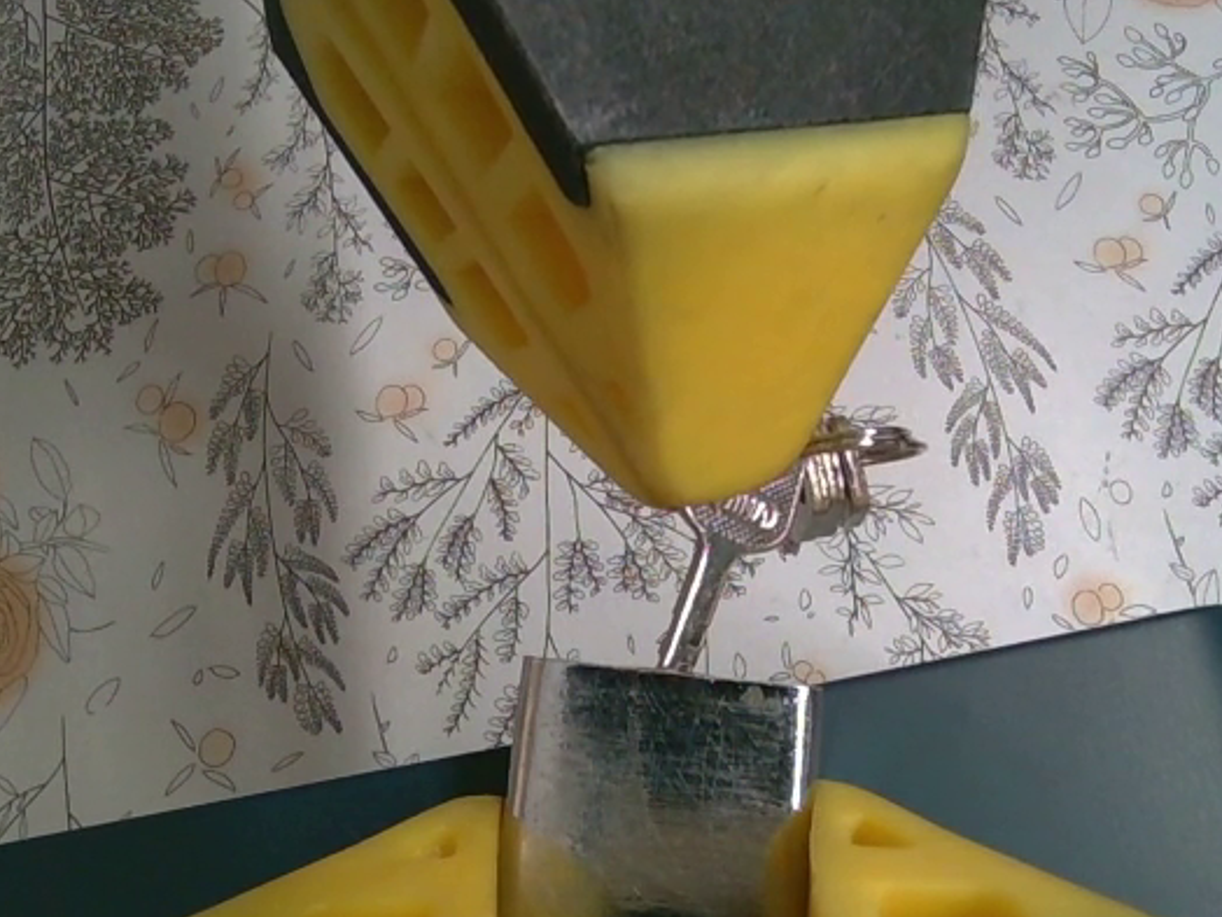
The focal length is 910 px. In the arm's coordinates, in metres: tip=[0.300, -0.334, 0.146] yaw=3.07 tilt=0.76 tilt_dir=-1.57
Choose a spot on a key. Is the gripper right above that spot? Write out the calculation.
Key: at (696, 607)
Spot straight below the gripper: (650, 842)
Offset right in the picture ≈ 0.005 m
Offset up in the picture ≈ 0.024 m
Picture right, in the arm's axes = (cos(yaw), sin(yaw)) = (cos(3.07), sin(3.07)) = (-0.997, 0.072)
Picture up, in the arm's axes = (-sin(yaw), cos(yaw)) = (-0.072, -0.997)
Move = offset right × picture right + offset up × picture up = 0.005 × (-0.997, 0.072) + 0.024 × (-0.072, -0.997) = (-0.007, -0.024) m
Goal = tip + move = (0.300, -0.334) + (-0.007, -0.024) = (0.293, -0.358) m
Length of the move = √((-0.007)² + (-0.024)²) = 0.025 m
Lined up (within 0.02 m)? 0.025 ≥ 0.02, so no
